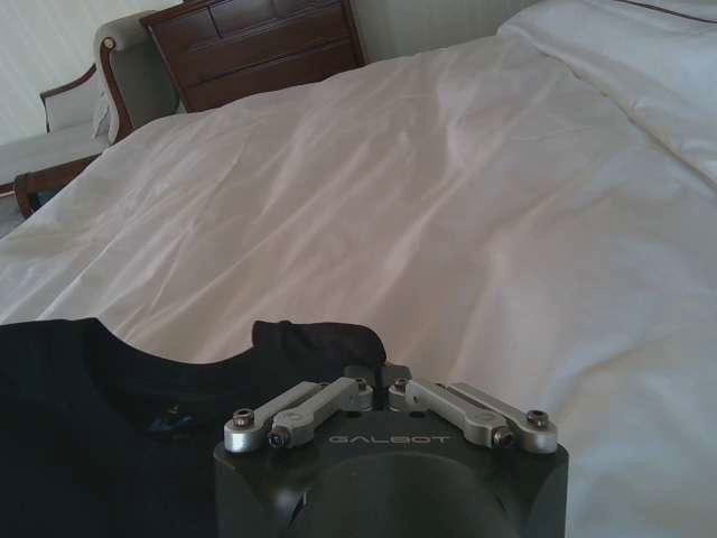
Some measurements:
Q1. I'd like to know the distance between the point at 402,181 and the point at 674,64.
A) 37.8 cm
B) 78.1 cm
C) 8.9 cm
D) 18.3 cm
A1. A)

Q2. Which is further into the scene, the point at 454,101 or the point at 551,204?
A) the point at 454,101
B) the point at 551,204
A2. A)

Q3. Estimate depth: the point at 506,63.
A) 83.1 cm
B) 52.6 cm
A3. A)

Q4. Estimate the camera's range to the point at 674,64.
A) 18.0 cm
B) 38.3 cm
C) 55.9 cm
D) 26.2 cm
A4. C)

